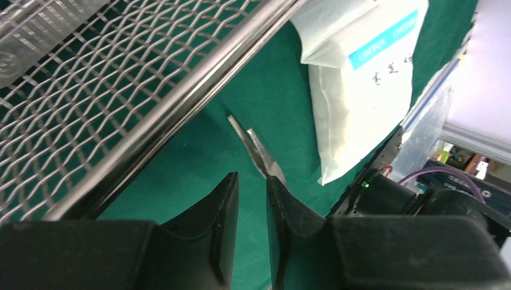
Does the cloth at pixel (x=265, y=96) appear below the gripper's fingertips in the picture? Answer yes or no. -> No
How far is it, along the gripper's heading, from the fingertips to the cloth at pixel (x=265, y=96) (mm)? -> 46 millimeters
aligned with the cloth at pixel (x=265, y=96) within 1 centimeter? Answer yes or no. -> No
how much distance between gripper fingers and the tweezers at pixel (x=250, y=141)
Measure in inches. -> 1.1 inches
